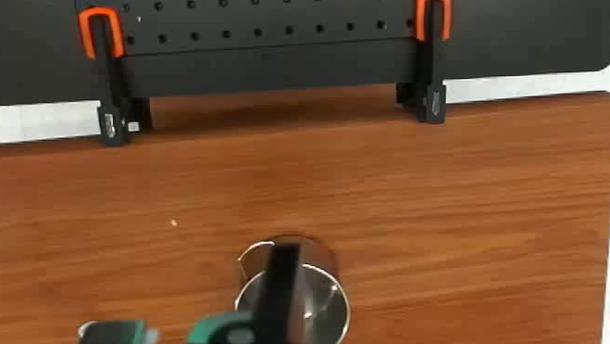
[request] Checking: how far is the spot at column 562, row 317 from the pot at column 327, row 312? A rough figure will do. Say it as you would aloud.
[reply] Twenty-five centimetres
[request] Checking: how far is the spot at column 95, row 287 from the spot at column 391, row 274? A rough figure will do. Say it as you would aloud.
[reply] Twenty-six centimetres
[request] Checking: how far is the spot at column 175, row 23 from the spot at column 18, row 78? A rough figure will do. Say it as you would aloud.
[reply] Thirteen centimetres
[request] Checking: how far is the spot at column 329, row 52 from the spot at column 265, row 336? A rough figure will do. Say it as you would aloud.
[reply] Forty-seven centimetres
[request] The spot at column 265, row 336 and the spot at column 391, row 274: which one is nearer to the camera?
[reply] The spot at column 265, row 336
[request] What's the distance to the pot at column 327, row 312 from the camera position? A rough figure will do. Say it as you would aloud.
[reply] Fifty-eight centimetres
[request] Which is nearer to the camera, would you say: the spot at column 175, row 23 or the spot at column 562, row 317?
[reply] The spot at column 175, row 23
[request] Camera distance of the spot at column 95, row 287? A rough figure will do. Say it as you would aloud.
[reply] Sixty-two centimetres
